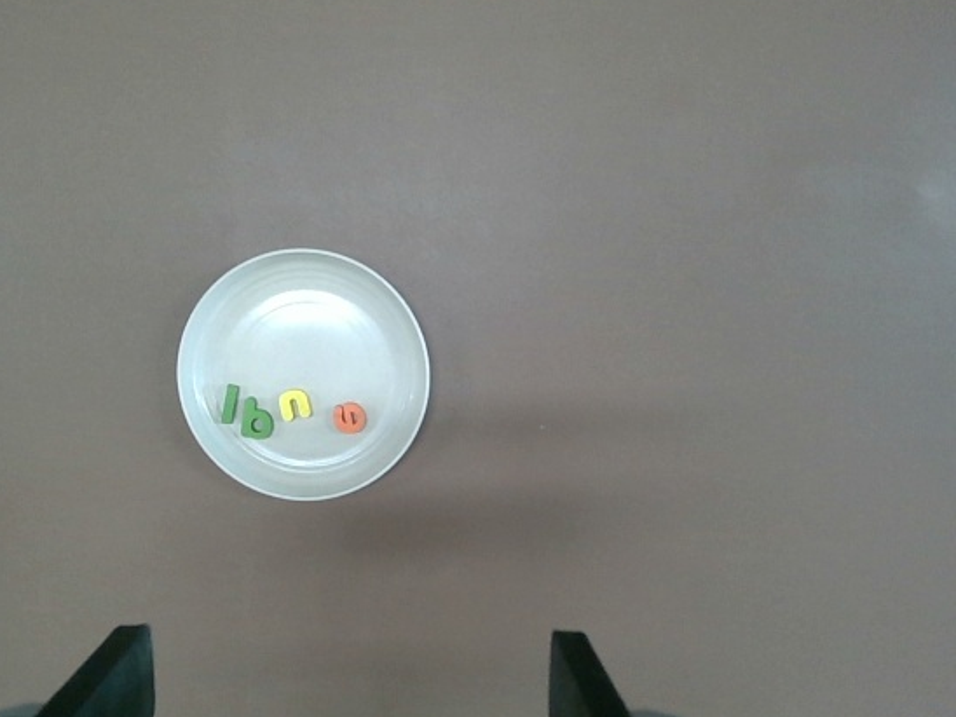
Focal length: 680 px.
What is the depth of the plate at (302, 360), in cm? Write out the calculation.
Actual size ≈ 19.9 cm
Edges: (178, 375), (430, 375)
Apparent size = 430 - 178 = 252 px
Depth = focal length × actual size / apparent size = 680 × 19.9 / 252 = 53.7 cm
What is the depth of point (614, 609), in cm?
57.4
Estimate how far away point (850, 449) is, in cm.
55.5
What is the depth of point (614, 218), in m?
0.533
